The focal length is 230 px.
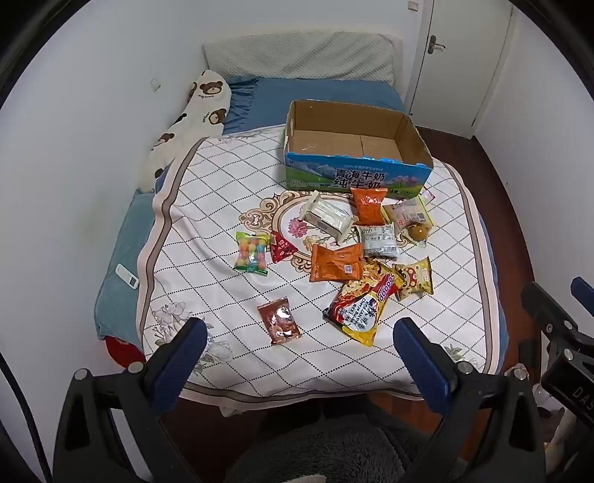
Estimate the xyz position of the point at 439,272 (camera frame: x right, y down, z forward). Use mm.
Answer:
(339, 53, 463)

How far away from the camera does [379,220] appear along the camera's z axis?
1.631ft

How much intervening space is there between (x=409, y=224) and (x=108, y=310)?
111.0 centimetres

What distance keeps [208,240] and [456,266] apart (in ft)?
1.962

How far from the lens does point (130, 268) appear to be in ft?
2.504

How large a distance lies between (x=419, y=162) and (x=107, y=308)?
1222 mm

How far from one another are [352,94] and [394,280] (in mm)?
1424

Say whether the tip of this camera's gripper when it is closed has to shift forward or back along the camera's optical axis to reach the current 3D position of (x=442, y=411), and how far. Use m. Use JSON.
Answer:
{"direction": "back", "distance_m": 0.072}

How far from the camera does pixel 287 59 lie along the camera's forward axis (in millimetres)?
1308

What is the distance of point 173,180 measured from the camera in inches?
20.44

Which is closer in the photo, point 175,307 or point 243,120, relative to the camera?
point 175,307

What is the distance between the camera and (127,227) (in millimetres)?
846

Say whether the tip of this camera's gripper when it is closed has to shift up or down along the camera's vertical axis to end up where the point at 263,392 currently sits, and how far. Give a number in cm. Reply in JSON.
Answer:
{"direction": "down", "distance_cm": 24.3}

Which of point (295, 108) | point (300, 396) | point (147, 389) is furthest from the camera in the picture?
point (295, 108)

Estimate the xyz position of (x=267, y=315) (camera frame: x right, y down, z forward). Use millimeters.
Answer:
(-61, 138, 466)

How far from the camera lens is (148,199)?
90.8 cm

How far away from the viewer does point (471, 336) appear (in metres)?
0.373

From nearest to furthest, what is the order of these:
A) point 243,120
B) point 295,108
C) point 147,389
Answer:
point 147,389, point 295,108, point 243,120

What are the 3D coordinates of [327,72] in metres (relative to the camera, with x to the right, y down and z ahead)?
(0.242, -1.400, 1.383)

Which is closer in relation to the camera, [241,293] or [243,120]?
[241,293]

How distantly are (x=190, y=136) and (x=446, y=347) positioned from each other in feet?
4.749

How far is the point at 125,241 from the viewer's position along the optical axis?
2.679 ft

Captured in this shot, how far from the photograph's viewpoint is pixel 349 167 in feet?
1.479

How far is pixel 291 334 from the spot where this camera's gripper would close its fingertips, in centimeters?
35.6

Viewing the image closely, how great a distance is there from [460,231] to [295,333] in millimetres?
493

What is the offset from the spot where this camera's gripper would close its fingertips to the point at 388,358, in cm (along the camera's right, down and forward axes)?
(17.4, 16.9, 24.2)

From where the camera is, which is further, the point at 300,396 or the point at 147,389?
the point at 300,396
